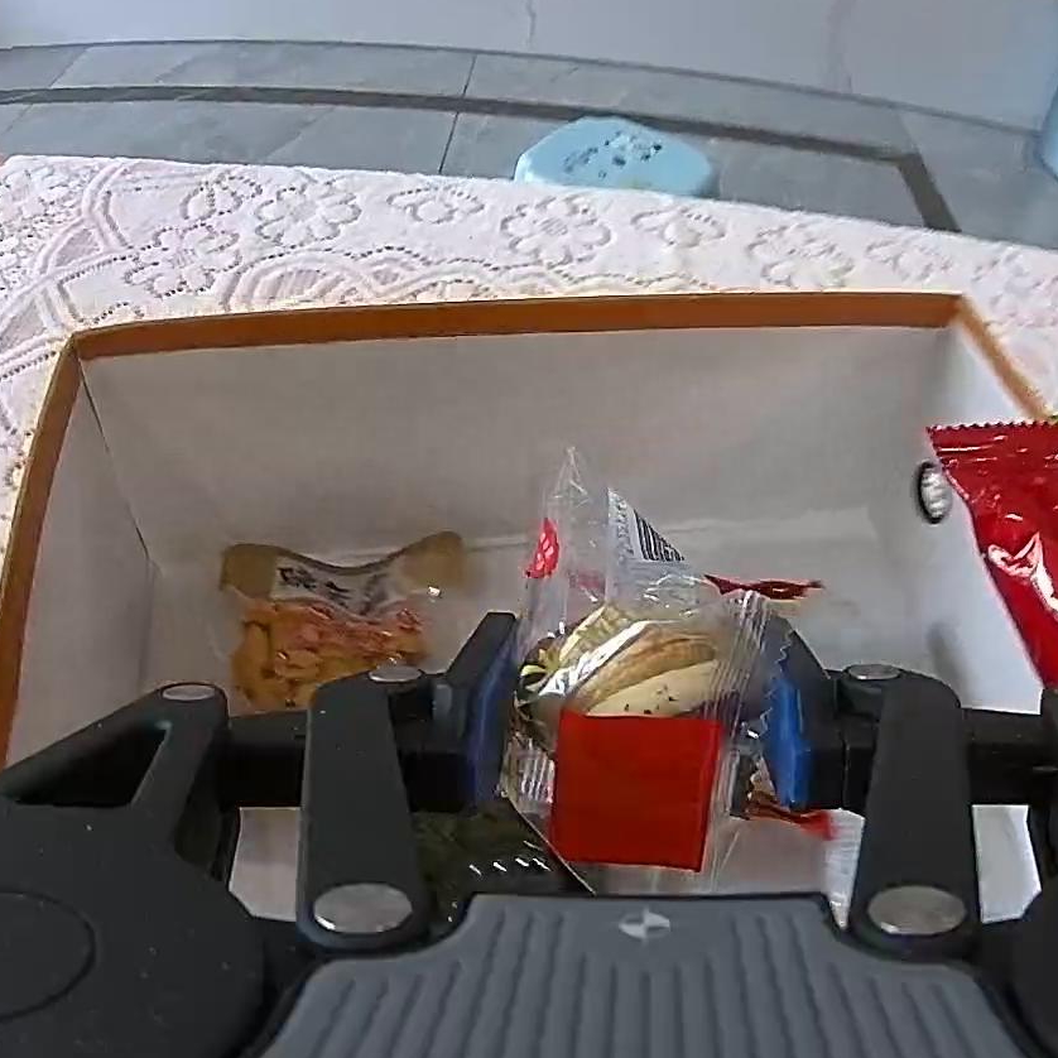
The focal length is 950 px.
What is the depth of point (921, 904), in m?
0.06
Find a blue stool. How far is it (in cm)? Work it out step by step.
Pixel: (615, 157)
Edge pixels: (530, 146), (712, 163)
Size in pixels = sqrt((712 - 530)^2 + (163 - 146)^2) = 183 px
Physical size: about 21.9 cm
Distance from the camera = focal length * physical size / size in pixels = 950 * 21.9 / 183 = 113.7 cm
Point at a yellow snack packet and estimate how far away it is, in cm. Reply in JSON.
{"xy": [325, 618], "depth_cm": 28.7}
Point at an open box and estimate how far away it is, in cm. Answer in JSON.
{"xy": [514, 317], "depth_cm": 27.8}
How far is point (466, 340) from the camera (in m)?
0.28
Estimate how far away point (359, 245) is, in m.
0.48
